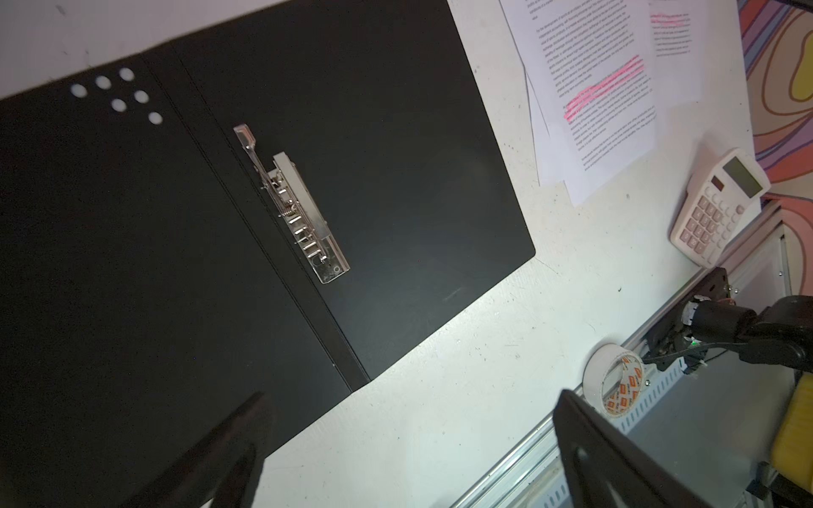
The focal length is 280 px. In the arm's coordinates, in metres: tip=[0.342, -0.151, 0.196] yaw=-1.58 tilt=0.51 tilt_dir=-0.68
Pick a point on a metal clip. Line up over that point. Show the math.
Metal clip: pixel (283, 184)
Spot straight below the gripper: (340, 294)
Offset right in the picture ≈ -0.045 m
Offset up in the picture ≈ 0.093 m
Picture right, in the arm's axes = (cos(yaw), sin(yaw)) = (cos(-1.58), sin(-1.58)) = (-0.009, -1.000)
Picture up, in the arm's axes = (-sin(yaw), cos(yaw)) = (1.000, -0.009)
Move = offset right * picture right + offset up * picture up = -0.045 * (-0.009, -1.000) + 0.093 * (1.000, -0.009) = (0.093, 0.044) m
Goal = tip + move = (0.342, -0.151) + (0.093, 0.044) = (0.435, -0.107) m
Length of the move = sqrt(0.093^2 + 0.044^2) = 0.103 m
Lined up before moving (within 0.02 m)? 0.103 >= 0.02, so no
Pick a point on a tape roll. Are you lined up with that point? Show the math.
Tape roll: pixel (616, 360)
Spot straight below the gripper: (340, 294)
Offset right in the picture ≈ 0.361 m
Offset up in the picture ≈ -0.111 m
Picture right, in the arm's axes = (cos(yaw), sin(yaw)) = (cos(-1.58), sin(-1.58)) = (-0.009, -1.000)
Picture up, in the arm's axes = (-sin(yaw), cos(yaw)) = (1.000, -0.009)
Move = offset right * picture right + offset up * picture up = 0.361 * (-0.009, -1.000) + (-0.111) * (1.000, -0.009) = (-0.114, -0.360) m
Goal = tip + move = (0.342, -0.151) + (-0.114, -0.360) = (0.228, -0.511) m
Length of the move = sqrt((-0.114)^2 + (-0.360)^2) = 0.378 m
Lined up (within 0.02 m)? 0.378 >= 0.02, so no
